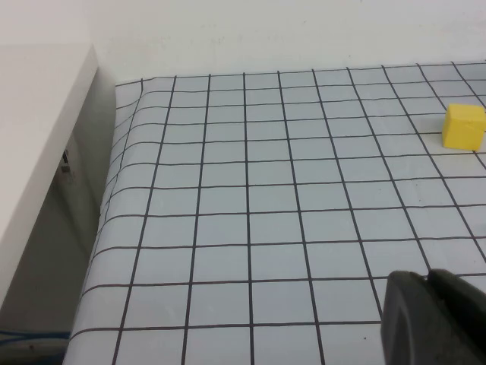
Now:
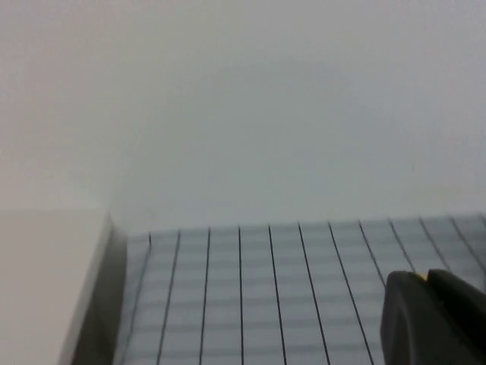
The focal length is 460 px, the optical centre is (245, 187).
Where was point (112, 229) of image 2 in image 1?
[98, 70]
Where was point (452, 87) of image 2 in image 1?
out of view
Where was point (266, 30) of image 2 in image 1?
out of view
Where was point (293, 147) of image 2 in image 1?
out of view
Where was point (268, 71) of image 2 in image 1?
out of view
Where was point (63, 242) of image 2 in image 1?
[42, 77]
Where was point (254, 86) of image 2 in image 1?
out of view
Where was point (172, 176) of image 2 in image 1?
out of view
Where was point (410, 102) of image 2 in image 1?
out of view
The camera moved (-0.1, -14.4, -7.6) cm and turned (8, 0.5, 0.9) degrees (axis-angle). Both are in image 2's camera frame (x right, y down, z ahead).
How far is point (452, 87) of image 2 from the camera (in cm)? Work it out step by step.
Same point in image 1: out of view, so can't triangulate
Depth by eye ≈ 67.0 cm
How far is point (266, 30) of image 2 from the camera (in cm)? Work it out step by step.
Same point in image 1: out of view, so can't triangulate
Depth by eye ≈ 62.8 cm
